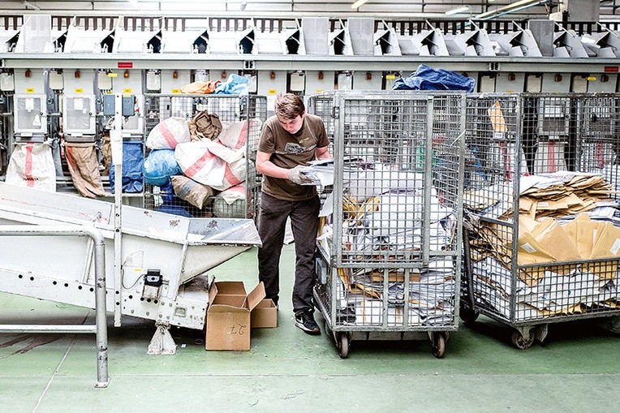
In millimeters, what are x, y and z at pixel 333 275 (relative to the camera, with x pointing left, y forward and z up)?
(-125, 3643, -359)

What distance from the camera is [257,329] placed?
163 inches

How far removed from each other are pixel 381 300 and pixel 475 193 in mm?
958

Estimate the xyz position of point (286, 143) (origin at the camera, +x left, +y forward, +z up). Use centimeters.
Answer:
(13, 393, 36)

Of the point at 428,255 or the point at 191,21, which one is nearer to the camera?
the point at 428,255

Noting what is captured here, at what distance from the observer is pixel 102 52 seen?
709cm

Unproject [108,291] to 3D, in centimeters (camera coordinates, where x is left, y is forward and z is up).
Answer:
(105, 364, -44)

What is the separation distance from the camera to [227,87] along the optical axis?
6.30 metres

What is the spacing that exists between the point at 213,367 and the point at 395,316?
97cm

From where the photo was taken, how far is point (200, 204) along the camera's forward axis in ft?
20.0

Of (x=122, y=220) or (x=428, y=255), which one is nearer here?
(x=428, y=255)

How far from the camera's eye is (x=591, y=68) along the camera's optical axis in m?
7.47

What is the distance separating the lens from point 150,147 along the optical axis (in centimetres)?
627

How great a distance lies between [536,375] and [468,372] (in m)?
0.33

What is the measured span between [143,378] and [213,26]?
1309 centimetres

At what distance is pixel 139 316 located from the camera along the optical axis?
368cm

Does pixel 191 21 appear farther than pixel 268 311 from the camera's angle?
Yes

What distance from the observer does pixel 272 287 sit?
4.30 m

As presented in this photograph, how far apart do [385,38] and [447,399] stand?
17.2 ft

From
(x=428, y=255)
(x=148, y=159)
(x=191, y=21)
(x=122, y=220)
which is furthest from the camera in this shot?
(x=191, y=21)

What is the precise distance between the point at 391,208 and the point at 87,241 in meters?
1.56

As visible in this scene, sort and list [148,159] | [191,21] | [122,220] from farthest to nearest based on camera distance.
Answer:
[191,21] > [148,159] > [122,220]

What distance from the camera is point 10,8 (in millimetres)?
16406
